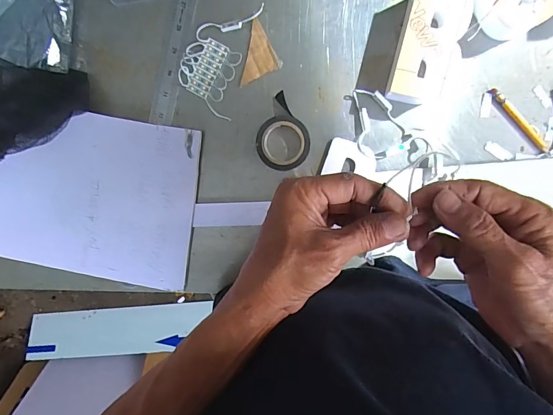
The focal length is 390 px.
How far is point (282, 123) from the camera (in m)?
0.430
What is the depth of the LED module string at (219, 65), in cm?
43.7
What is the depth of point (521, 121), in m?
0.412
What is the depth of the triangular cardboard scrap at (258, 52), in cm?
44.1
